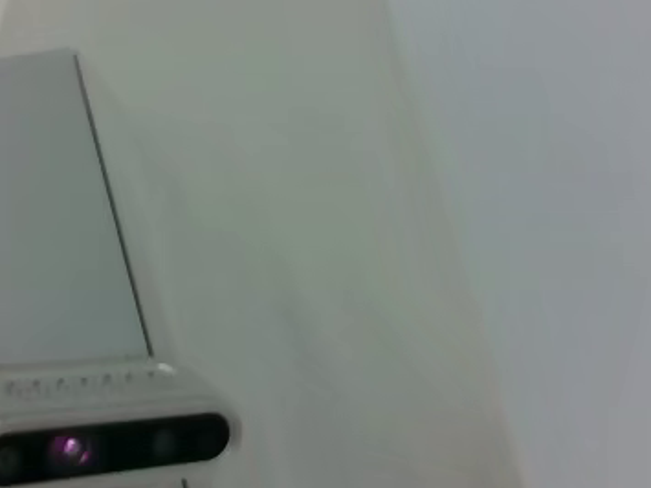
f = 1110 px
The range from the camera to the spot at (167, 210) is 174 cm.
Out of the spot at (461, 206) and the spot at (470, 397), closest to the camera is the spot at (461, 206).
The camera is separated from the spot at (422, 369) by 109 cm.
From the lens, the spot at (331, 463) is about 131 cm away.
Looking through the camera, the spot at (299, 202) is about 131 cm away.
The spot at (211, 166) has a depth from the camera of 155 cm.
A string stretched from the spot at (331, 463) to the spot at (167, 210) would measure 59 cm.
